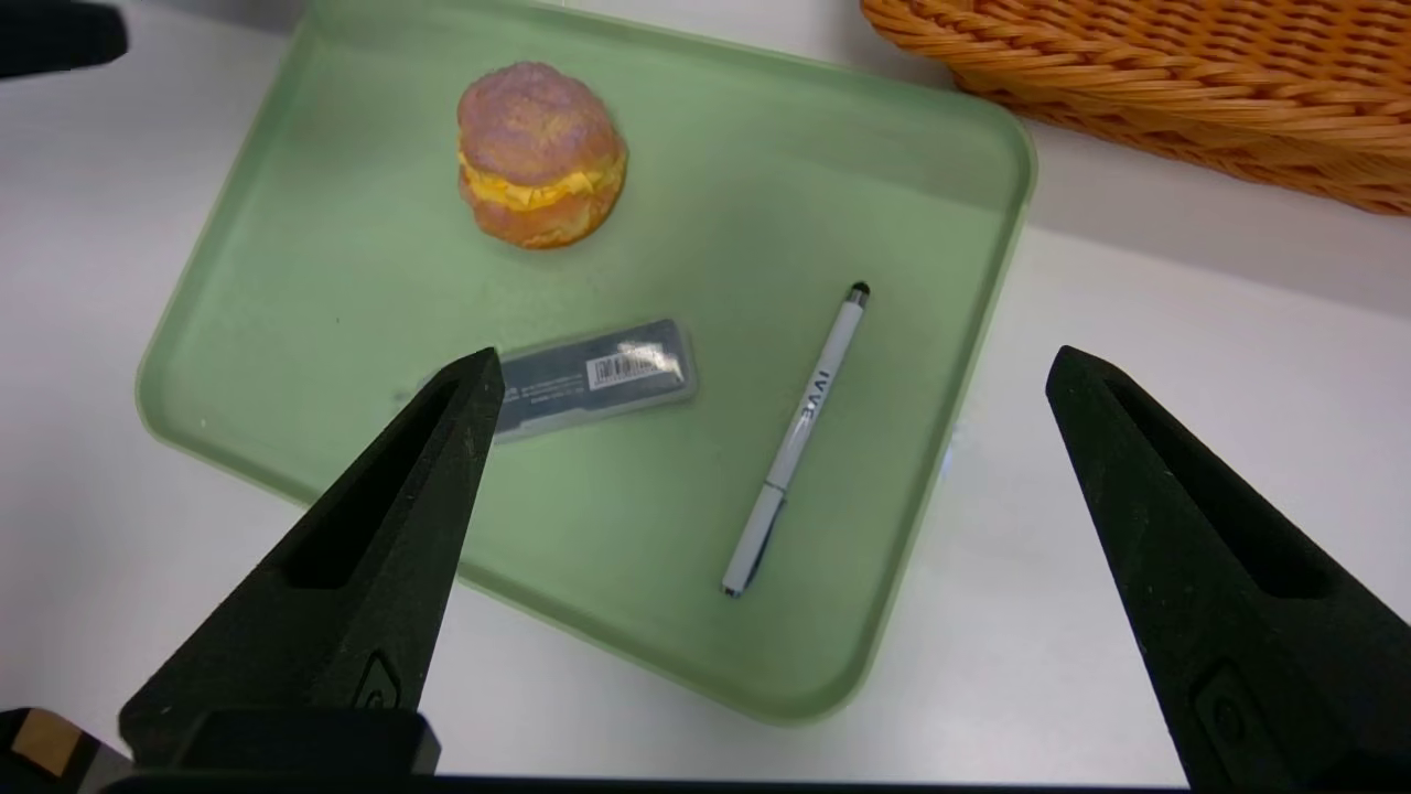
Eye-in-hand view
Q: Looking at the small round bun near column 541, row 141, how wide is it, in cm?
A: 7.1
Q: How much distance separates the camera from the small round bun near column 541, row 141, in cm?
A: 28.9
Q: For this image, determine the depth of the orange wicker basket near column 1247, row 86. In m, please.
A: 0.208
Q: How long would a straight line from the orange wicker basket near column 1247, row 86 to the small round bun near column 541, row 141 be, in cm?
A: 24.1
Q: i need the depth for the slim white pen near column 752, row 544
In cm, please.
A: 28.9
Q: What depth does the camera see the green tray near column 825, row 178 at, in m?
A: 0.318
